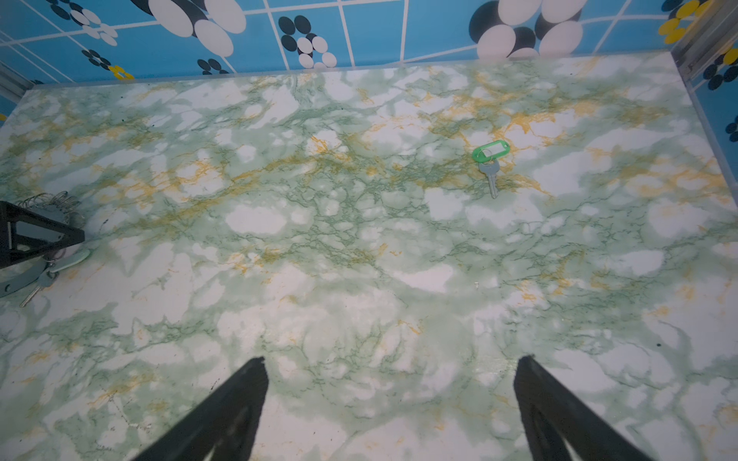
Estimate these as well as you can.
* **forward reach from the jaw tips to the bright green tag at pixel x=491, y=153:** 27 cm
